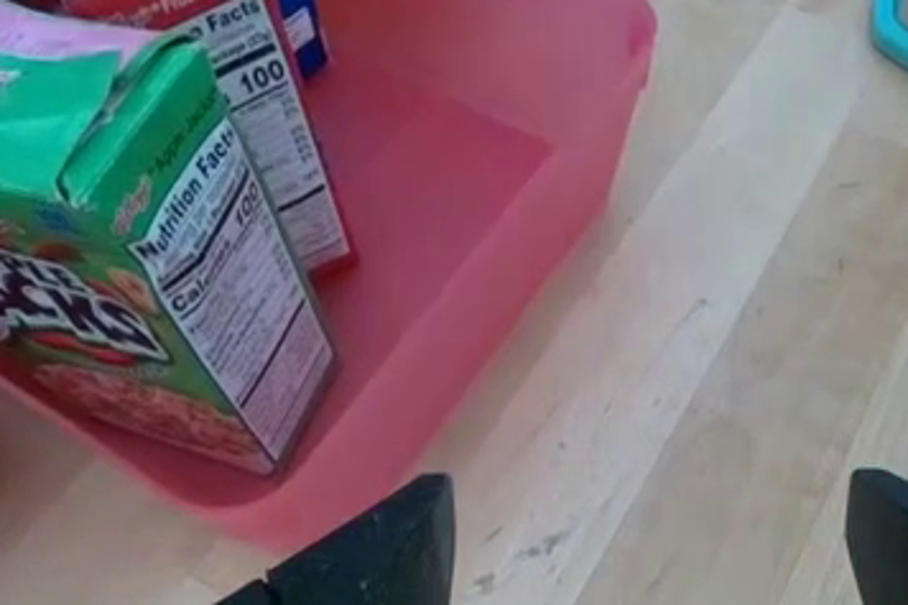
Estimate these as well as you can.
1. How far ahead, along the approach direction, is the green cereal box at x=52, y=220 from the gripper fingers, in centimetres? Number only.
4.1
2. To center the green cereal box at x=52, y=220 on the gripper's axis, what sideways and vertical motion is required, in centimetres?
9.8 left, 2.9 up
